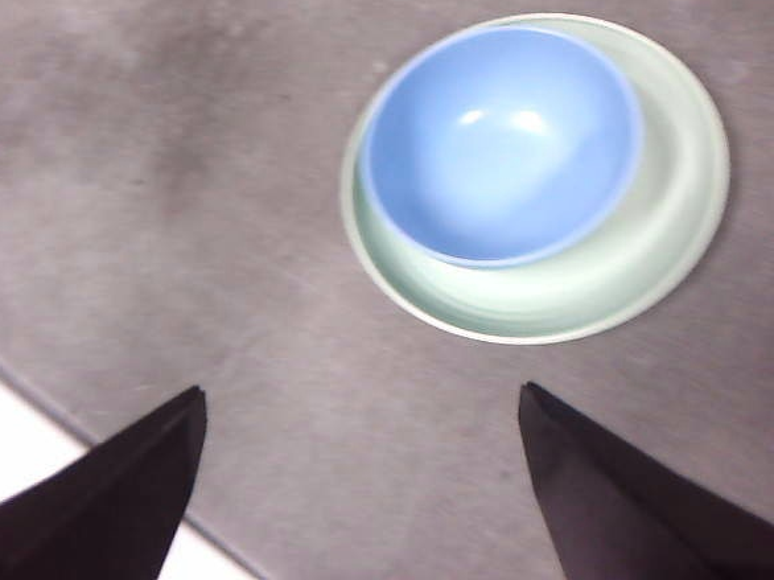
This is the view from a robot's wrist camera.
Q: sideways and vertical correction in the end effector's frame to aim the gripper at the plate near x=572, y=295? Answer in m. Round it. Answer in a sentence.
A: It's 0.11 m right and 0.06 m down.
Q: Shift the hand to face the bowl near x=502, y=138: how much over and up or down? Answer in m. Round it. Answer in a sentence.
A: That's 0.09 m right and 0.01 m up.
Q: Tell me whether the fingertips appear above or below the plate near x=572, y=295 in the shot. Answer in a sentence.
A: The fingertips appear below the plate near x=572, y=295 in the shot.
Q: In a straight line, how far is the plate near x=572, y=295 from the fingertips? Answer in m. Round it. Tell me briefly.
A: Looks like 0.23 m.
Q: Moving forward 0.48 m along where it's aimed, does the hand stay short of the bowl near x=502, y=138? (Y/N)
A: N
